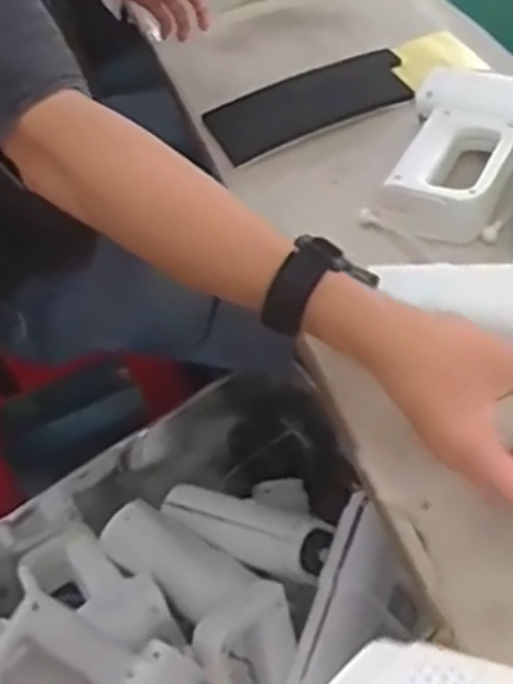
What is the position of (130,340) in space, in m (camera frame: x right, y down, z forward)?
(-0.131, -0.008, 0.944)

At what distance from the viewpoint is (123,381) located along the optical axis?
1.579 m

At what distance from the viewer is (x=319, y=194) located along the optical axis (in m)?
0.775

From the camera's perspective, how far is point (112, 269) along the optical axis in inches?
34.25

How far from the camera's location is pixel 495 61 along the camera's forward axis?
0.971m

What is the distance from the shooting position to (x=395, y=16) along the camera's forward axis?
3.093 feet

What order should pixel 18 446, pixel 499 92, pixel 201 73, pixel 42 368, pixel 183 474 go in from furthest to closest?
1. pixel 18 446
2. pixel 183 474
3. pixel 42 368
4. pixel 201 73
5. pixel 499 92

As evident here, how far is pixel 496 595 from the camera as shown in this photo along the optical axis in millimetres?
502

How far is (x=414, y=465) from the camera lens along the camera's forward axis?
1.885 ft

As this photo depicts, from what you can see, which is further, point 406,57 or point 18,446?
point 18,446

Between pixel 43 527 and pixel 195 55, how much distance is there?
0.549 meters

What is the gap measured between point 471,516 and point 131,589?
0.488 m

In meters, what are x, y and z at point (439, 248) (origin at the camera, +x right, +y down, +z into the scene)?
(0.157, -0.080, 0.706)

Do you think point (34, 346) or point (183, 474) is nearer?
point (34, 346)

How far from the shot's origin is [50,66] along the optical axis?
0.607 m

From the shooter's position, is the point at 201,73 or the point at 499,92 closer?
the point at 499,92

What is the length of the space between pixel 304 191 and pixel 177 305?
0.179m

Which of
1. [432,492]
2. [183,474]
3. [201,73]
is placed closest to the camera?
[432,492]

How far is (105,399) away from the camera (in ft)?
5.243

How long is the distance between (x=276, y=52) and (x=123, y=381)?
0.798 metres

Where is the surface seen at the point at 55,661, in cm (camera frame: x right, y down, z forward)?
(-17.2, 27.1, 85.8)

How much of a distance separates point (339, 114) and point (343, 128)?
0.019m

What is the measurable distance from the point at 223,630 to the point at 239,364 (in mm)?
281
